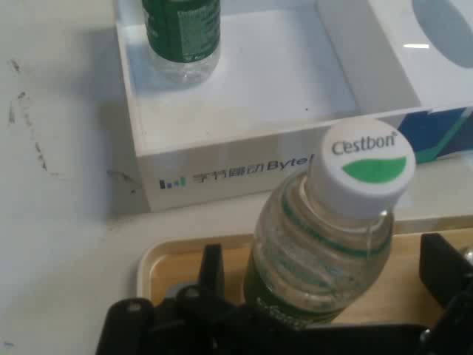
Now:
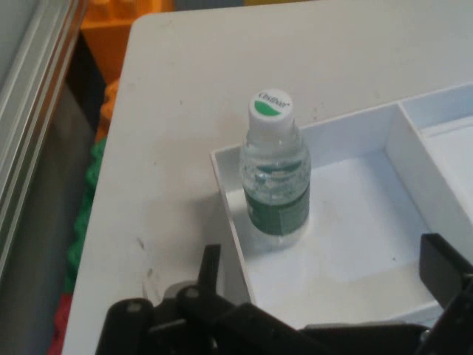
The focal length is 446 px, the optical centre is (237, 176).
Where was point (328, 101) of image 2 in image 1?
out of view
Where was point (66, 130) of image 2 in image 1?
out of view
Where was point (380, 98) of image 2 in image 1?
out of view
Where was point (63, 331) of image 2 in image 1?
out of view
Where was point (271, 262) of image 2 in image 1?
[169, 99]
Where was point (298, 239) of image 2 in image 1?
[205, 80]
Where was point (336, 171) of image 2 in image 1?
[257, 20]
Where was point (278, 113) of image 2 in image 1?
out of view
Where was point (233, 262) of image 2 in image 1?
[125, 95]
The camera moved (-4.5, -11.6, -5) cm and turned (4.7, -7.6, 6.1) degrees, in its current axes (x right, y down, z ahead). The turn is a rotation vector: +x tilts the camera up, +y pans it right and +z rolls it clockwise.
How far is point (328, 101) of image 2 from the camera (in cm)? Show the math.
Match in image 1: out of view, so can't triangulate
Depth ≈ 55.8 cm
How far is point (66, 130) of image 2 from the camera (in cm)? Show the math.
Match in image 1: out of view, so can't triangulate
Depth ≈ 92.9 cm
